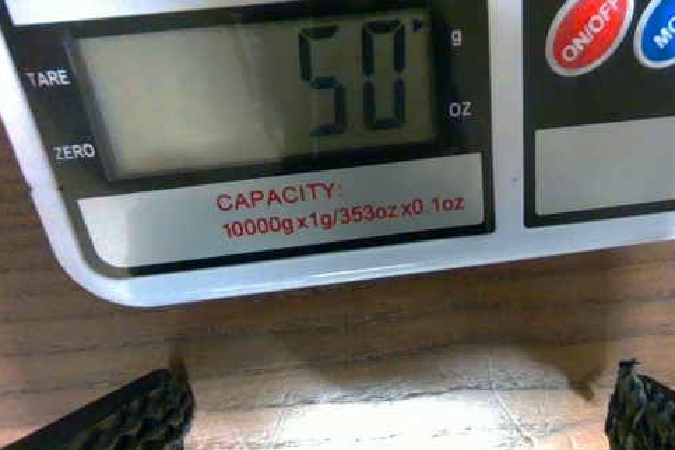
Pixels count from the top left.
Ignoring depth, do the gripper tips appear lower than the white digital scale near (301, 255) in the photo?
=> Yes.
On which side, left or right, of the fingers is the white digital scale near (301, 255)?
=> Left.
